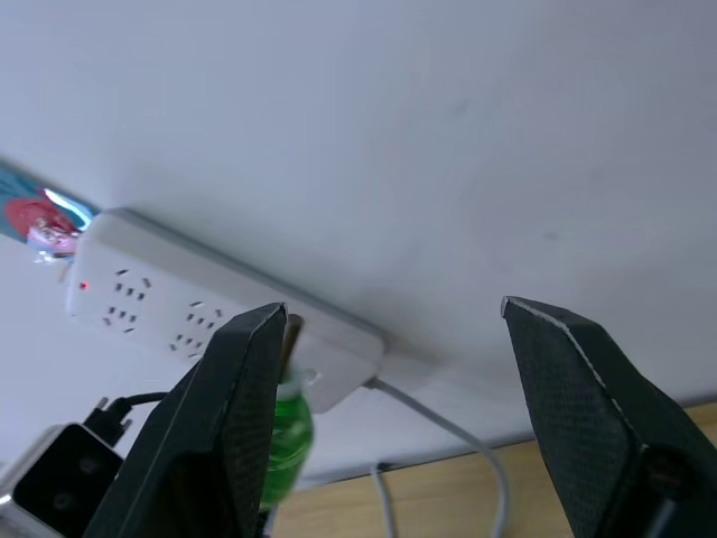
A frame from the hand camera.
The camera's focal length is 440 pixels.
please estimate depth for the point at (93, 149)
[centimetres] Around 20.3 centimeters
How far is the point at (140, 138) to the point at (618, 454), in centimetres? Around 20.5 centimeters
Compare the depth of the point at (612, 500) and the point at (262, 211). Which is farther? The point at (262, 211)
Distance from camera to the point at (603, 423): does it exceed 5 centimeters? Yes
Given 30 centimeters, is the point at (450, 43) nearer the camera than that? Yes
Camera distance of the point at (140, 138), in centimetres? Around 19.2 centimeters
